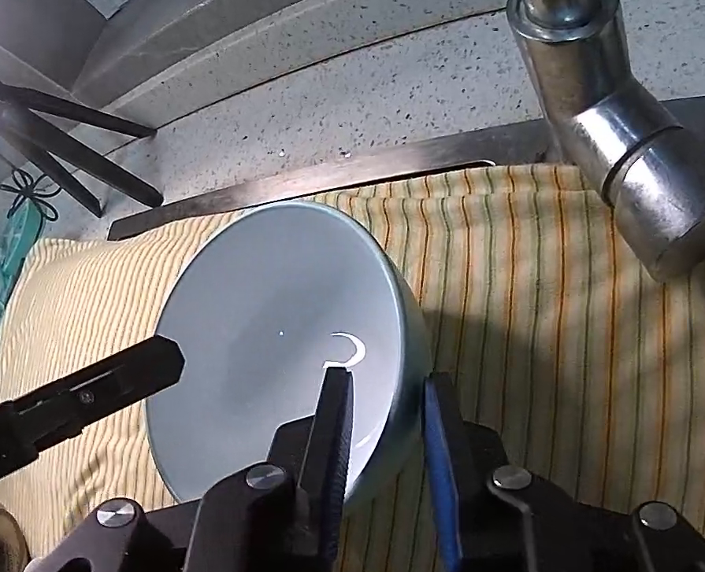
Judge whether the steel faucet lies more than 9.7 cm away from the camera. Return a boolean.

true

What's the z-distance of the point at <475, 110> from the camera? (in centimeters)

24.3 cm

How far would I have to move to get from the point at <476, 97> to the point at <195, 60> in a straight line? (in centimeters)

22.4 cm

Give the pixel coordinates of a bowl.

<268, 331>

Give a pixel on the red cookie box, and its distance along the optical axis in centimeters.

can't see any red cookie box

